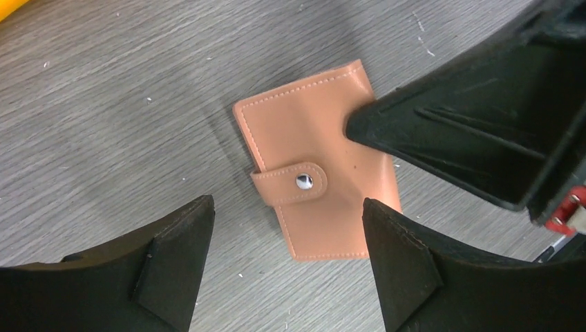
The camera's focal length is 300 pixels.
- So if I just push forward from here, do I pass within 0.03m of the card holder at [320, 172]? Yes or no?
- Yes.
